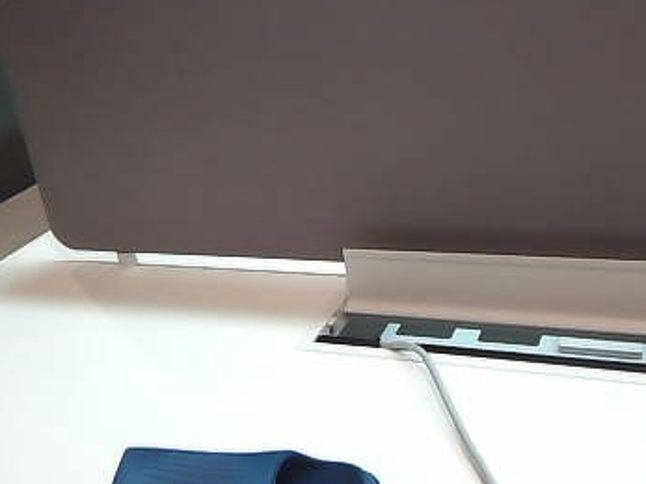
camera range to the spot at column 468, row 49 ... 75.6 centimetres
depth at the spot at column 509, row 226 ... 82.7 centimetres
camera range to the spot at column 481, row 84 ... 76.8 centimetres
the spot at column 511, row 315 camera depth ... 82.3 centimetres
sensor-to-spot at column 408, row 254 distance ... 85.5 centimetres
